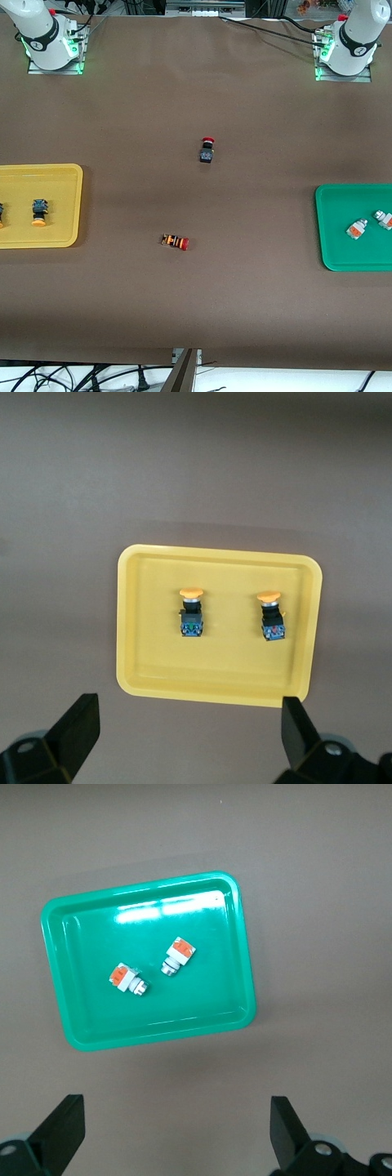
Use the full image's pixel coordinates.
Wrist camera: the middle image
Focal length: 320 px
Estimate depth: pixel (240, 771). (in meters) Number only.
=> 0.595
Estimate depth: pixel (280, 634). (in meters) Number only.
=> 0.519
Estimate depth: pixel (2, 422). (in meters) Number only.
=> 0.543
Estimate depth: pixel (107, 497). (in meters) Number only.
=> 0.543
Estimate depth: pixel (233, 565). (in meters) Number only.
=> 0.537
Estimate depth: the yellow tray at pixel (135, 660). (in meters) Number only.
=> 0.581
